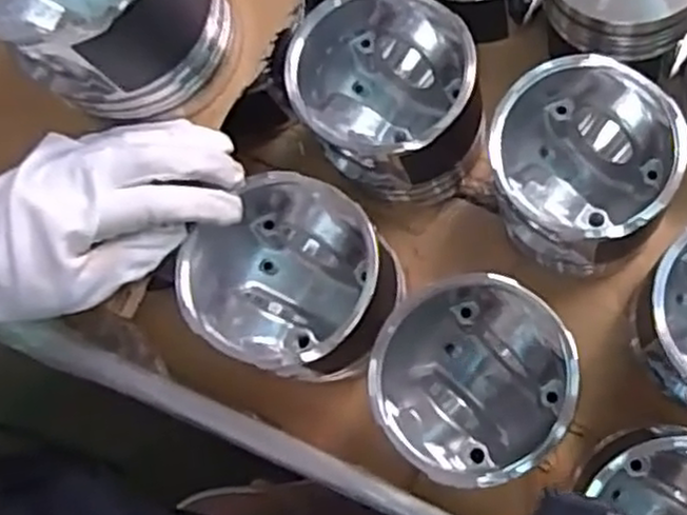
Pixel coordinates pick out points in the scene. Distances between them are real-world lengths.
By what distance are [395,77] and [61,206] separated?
220mm

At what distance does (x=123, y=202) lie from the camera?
42.7cm

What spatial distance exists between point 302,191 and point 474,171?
5.59 inches

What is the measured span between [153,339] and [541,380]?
10.52 inches

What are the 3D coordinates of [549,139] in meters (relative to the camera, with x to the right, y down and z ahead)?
(0.136, -0.078, 0.472)

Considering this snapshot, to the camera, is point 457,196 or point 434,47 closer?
point 434,47

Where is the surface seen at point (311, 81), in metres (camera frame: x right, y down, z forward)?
(-0.015, -0.112, 0.498)

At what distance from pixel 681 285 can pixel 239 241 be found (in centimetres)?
27.6

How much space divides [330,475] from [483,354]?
0.387ft

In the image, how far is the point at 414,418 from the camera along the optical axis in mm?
399

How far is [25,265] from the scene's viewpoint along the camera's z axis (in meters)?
0.427

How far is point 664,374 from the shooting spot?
1.335ft

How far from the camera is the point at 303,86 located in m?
0.499

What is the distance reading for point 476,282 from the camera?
400mm

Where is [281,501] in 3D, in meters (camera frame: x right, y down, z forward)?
(-0.052, 0.235, 0.737)

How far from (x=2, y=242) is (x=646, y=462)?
0.358 m

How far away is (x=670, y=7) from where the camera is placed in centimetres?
41.2

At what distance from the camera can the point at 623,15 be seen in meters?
0.423

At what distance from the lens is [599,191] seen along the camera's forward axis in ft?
1.509

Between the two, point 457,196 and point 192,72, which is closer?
point 192,72

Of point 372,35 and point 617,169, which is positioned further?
point 372,35
